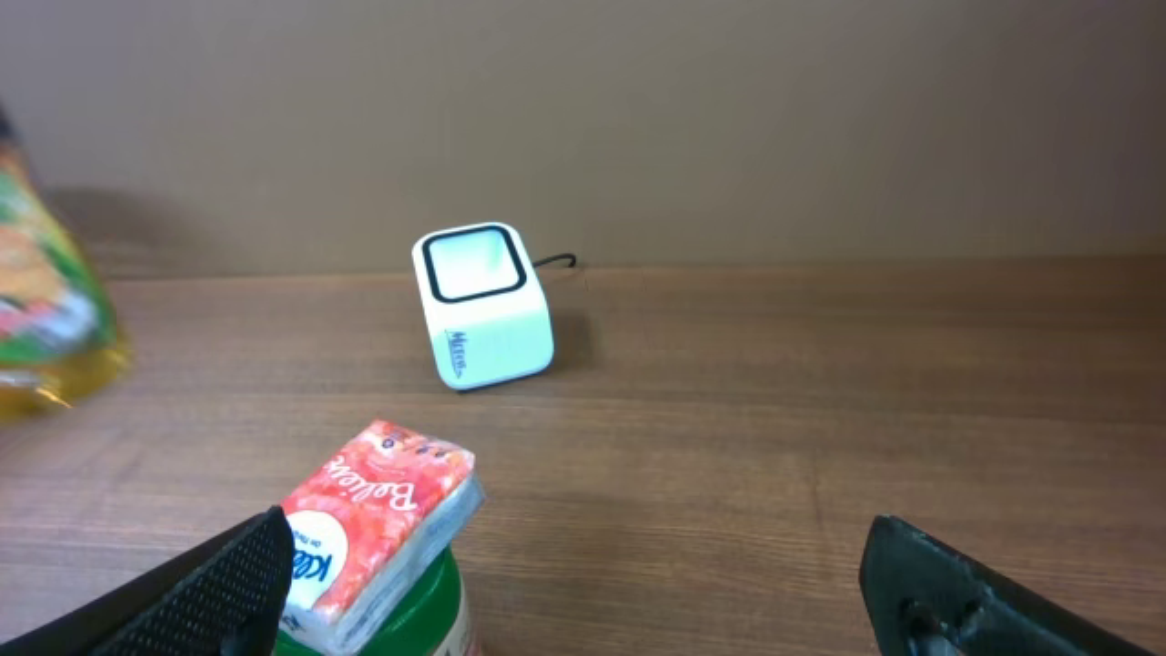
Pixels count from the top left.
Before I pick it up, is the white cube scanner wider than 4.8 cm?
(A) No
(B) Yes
B
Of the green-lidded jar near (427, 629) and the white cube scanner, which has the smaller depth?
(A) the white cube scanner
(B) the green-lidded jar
B
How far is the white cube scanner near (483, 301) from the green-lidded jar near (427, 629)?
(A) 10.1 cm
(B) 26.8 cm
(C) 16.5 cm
B
